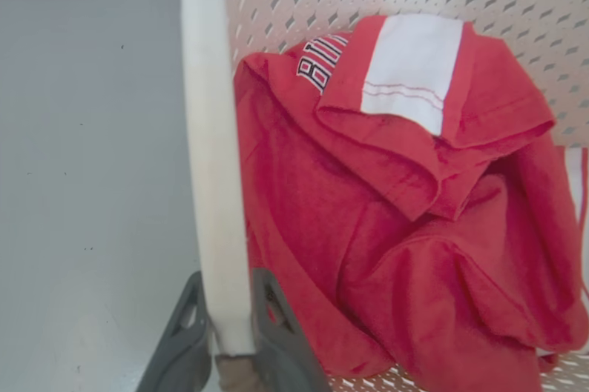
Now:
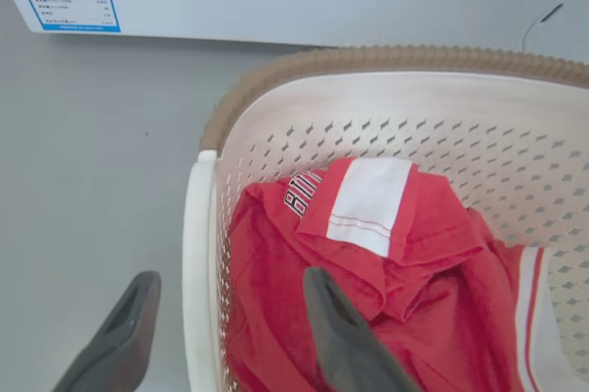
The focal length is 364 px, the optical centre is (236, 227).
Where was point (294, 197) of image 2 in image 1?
[312, 65]
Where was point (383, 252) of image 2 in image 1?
[435, 128]
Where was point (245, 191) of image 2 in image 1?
[245, 63]
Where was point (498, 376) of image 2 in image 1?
[557, 287]
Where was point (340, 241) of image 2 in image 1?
[379, 114]
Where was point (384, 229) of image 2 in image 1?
[436, 98]
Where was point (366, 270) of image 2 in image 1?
[415, 150]
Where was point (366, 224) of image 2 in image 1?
[415, 92]
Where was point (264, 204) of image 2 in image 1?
[269, 80]
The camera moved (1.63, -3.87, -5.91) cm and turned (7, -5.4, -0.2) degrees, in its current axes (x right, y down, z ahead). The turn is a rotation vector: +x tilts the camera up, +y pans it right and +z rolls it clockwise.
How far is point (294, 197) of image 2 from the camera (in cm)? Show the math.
In image 1: (312, 65)
Lens distortion: small
Corrected for the turn = (312, 65) rotated by (-7, 5.4, 0.2) degrees = (345, 113)
Shift in y = 113 - 197 = -84 px
Pixels from centre = 113 - 227 = -114 px
Depth = (focal length * move down - pixels from centre * move ahead) / shift = (364 * (-3.87) - (-114) * (-5.91)) / (-84) = (-1408.68 - 673.74) / (-84) = -2082.42 / (-84) = 24.8 cm
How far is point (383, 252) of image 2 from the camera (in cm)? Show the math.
In image 1: (435, 128)
Lens distortion: small
Corrected for the turn = (435, 128) rotated by (-7, 5.4, 0.2) degrees = (476, 171)
Shift in x = 476 - 383 = 93 px
Pixels from centre = 476 - 236 = 240 px
Depth = (focal length * move right - pixels from centre * move ahead) / shift = (364 * 1.63 - 240 * (-5.91)) / 93 = (593.32 - (-1418.4)) / 93 = 2011.72 / 93 = 21.6 cm
